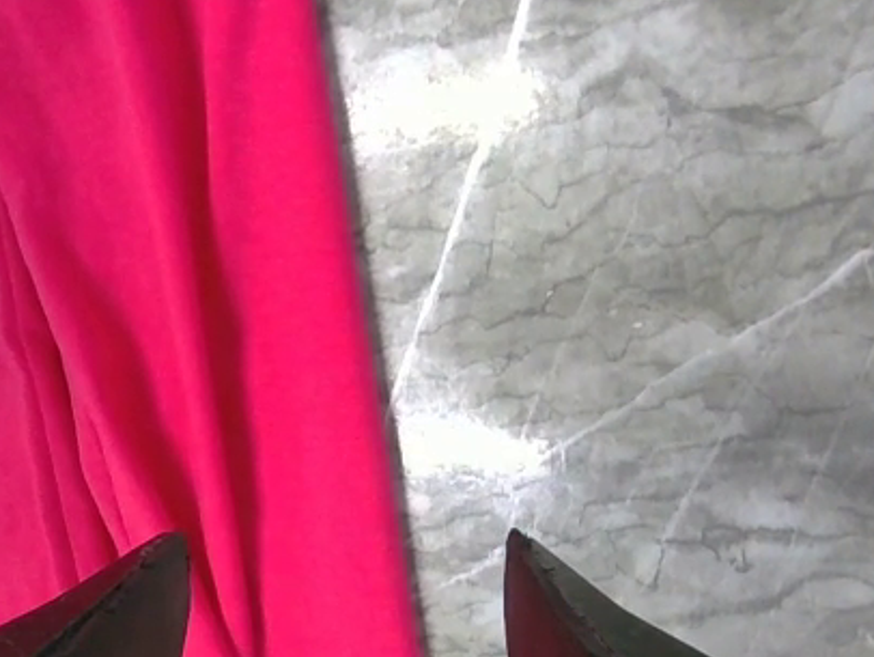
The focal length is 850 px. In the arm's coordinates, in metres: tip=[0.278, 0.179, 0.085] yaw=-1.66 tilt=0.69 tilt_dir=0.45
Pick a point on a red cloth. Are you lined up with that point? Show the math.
Red cloth: pixel (46, 158)
Going straight down, the gripper lands at: (470, 442)
Offset right in the picture ~ -0.114 m
Offset up in the picture ~ 0.070 m
Picture right, in the arm's axes = (cos(yaw), sin(yaw)) = (cos(-1.66), sin(-1.66)) = (-0.089, -0.996)
Picture up, in the arm's axes = (-sin(yaw), cos(yaw)) = (0.996, -0.089)
Move = offset right * picture right + offset up * picture up = -0.114 * (-0.089, -0.996) + 0.070 * (0.996, -0.089) = (0.080, 0.107) m
Goal = tip + move = (0.278, 0.179) + (0.080, 0.107) = (0.358, 0.286) m
Distance to move = sqrt(0.080**2 + 0.107**2) = 0.134 m
Lined up (within 0.02 m)? 0.134 >= 0.02, so no
